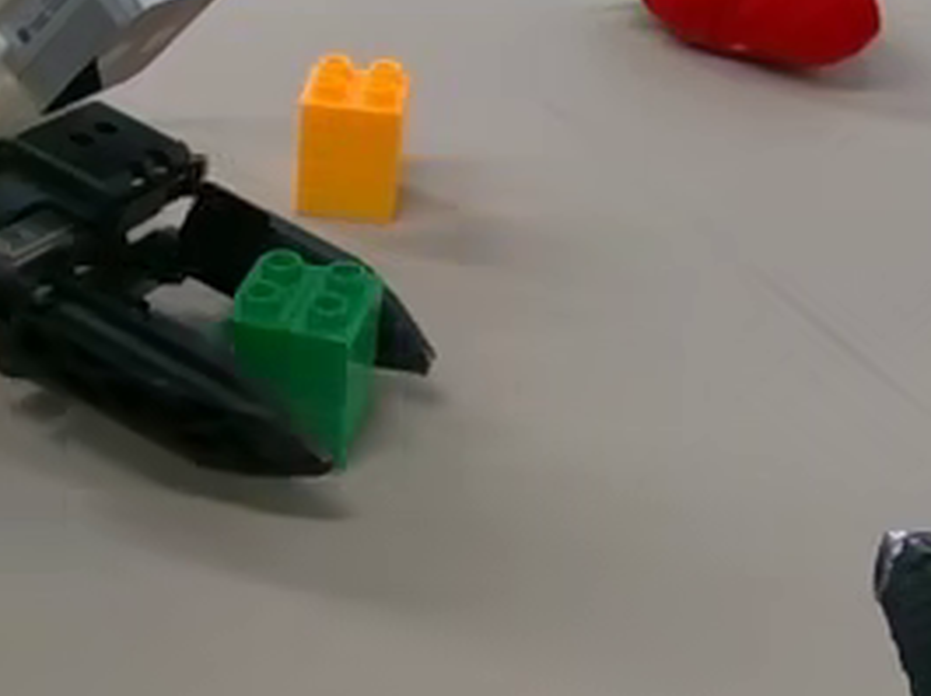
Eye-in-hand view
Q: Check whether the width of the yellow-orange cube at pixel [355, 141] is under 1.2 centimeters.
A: no
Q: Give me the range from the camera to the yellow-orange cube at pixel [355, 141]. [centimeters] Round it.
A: 40 centimeters
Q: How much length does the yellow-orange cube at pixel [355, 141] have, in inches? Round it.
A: 2 inches
